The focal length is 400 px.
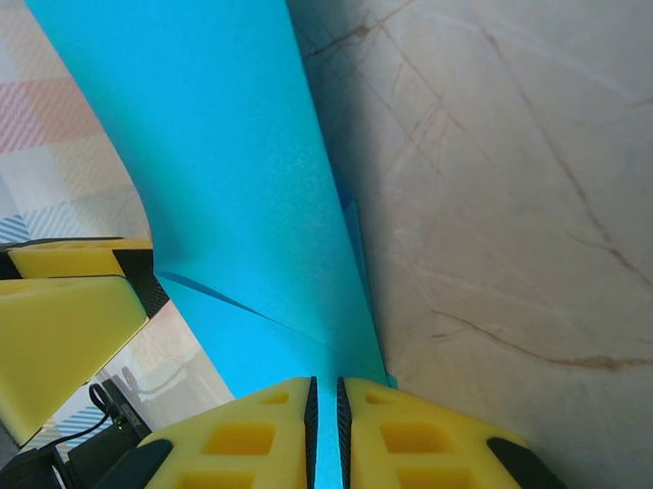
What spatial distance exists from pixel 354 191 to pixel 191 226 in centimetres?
6.1

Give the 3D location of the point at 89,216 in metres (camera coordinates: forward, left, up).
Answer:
(0.231, 0.135, 0.017)

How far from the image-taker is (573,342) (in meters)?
0.051

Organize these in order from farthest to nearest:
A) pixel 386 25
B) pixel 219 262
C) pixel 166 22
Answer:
pixel 219 262 > pixel 166 22 > pixel 386 25

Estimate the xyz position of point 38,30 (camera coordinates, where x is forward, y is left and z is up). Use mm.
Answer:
(166, 119, 91)

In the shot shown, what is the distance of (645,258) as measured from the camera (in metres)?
0.042

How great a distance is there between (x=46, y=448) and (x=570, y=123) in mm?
506

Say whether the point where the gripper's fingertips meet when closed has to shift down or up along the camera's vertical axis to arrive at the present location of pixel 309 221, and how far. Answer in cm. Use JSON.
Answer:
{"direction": "up", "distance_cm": 4.0}

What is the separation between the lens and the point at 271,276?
9.4 cm

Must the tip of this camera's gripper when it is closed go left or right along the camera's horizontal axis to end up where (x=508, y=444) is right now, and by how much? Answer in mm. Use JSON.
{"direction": "right", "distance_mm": 27}

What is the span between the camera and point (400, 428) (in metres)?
0.069

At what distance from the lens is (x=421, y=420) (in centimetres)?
6.9

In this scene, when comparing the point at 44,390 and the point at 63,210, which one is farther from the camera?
the point at 63,210

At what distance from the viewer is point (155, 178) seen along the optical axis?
11.5 cm

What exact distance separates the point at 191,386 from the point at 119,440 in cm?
28.1

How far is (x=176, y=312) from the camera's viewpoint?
0.571 feet

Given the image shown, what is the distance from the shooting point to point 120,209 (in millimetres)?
178

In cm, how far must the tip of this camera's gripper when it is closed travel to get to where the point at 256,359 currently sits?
3.5

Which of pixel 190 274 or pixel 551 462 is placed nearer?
pixel 551 462

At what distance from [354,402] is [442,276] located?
0.030m

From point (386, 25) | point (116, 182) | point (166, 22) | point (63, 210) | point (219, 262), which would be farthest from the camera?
point (63, 210)

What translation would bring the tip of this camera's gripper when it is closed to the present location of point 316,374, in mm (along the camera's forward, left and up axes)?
(6, 3, 3)

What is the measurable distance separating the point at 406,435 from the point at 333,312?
0.089 ft

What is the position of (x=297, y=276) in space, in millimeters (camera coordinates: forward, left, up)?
(87, 5, -7)

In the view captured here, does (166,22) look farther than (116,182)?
No

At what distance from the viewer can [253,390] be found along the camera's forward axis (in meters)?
0.132

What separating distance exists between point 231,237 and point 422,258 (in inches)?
2.07
